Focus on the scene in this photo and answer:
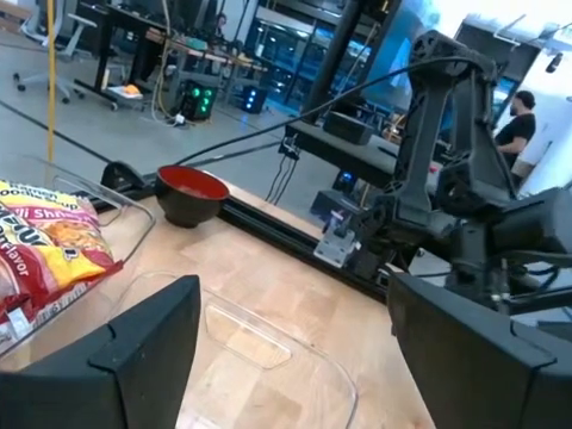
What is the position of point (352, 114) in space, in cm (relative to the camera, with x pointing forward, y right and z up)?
(105.5, 17.5, 26.7)

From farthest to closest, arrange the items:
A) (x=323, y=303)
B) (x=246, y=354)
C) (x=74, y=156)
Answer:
(x=74, y=156)
(x=323, y=303)
(x=246, y=354)

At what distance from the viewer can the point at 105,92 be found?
3.810 metres

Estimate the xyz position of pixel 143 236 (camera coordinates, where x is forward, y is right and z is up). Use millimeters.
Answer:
(340, -130, -20)

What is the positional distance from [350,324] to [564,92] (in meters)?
5.594

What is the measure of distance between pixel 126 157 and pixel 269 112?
9.477ft

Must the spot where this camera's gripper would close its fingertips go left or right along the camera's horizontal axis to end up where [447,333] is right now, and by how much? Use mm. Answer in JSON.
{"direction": "right", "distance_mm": 31}

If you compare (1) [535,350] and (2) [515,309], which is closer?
(1) [535,350]

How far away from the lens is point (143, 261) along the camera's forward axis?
462 millimetres

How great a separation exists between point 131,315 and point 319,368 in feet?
1.252

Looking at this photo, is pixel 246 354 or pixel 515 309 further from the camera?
pixel 515 309

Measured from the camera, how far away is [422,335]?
0.090m

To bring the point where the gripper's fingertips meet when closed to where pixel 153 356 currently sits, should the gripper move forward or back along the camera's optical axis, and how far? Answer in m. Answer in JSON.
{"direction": "back", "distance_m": 0.040}

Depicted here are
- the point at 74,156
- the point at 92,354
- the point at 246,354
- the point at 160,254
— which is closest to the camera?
the point at 92,354

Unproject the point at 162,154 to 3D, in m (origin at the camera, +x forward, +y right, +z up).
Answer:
(3.267, -1.073, 0.521)

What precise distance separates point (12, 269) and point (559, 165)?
229.91 inches

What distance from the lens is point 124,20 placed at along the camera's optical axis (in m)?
3.629

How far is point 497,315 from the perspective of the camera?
3.12 inches

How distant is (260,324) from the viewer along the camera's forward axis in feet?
1.465

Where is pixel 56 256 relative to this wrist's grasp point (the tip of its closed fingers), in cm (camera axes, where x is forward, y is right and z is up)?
(11.9, -14.5, -0.6)

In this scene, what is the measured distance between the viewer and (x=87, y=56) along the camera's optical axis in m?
3.818

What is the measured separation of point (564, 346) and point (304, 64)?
5.461 meters

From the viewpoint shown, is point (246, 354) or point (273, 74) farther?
point (273, 74)

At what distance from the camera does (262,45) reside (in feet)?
17.057

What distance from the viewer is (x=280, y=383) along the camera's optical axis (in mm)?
379

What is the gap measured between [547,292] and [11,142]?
294.4 cm

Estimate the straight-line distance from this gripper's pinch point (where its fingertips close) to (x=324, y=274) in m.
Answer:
0.523
